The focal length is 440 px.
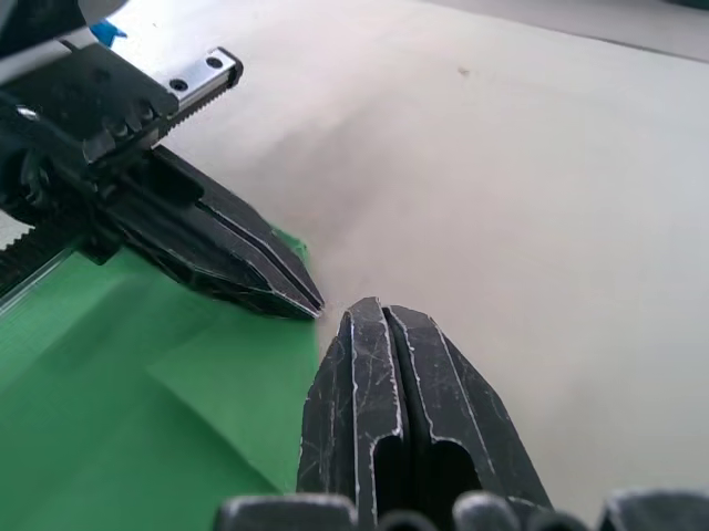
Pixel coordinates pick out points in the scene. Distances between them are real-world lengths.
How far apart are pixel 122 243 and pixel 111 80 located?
0.047m

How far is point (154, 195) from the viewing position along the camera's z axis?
130 mm

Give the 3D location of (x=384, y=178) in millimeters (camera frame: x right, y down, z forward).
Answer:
(13, -37, 190)

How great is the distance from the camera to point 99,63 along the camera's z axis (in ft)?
0.404

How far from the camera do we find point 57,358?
144mm

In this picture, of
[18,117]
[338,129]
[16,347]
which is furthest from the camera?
[338,129]

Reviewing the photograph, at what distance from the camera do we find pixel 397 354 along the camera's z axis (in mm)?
73

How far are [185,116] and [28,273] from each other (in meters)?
0.066

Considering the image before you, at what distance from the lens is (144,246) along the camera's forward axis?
128mm

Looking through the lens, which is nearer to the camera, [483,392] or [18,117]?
[483,392]

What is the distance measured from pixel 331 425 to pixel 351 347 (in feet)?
0.050

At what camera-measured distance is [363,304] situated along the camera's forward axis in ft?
0.311

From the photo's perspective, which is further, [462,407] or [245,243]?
[245,243]

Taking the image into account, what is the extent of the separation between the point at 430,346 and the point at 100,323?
0.127 metres

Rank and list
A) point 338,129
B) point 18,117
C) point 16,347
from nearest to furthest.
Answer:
point 18,117, point 16,347, point 338,129

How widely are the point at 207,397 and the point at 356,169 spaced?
0.115 meters

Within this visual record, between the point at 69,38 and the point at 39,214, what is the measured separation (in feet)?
0.167

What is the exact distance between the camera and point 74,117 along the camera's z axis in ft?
0.372

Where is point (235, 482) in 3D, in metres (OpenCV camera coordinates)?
(-0.028, 0.051, 0.100)

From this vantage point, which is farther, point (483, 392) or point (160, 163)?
point (160, 163)

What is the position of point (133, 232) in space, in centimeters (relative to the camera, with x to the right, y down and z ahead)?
(-6.4, -0.9, 12.5)

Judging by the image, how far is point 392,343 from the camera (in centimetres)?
7.5

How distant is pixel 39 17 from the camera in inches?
4.37
